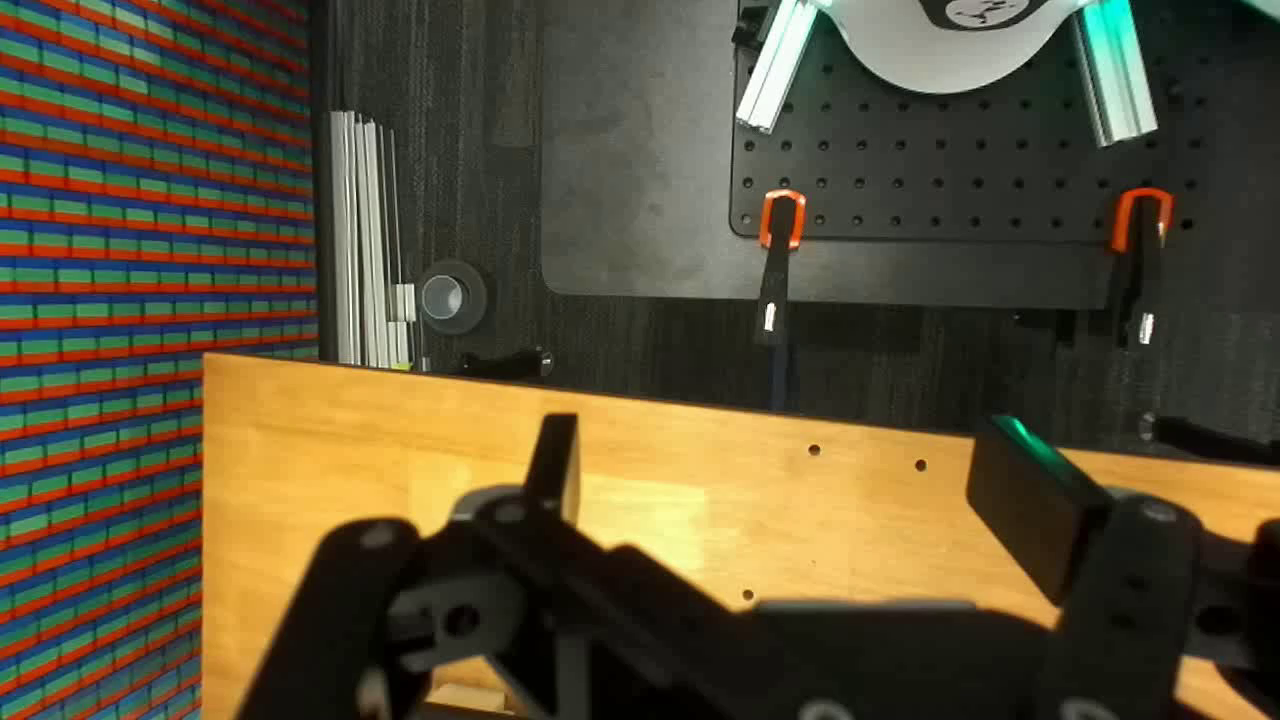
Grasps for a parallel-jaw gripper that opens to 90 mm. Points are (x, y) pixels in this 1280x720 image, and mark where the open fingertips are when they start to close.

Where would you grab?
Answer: [[1100, 270], [1170, 270]]

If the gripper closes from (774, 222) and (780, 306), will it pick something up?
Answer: No

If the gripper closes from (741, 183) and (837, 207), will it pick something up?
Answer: No

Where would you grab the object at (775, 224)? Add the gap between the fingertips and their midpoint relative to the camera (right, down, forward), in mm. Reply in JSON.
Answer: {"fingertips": [[752, 262], [804, 269]], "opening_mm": 38, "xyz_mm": [98, -70, 532]}

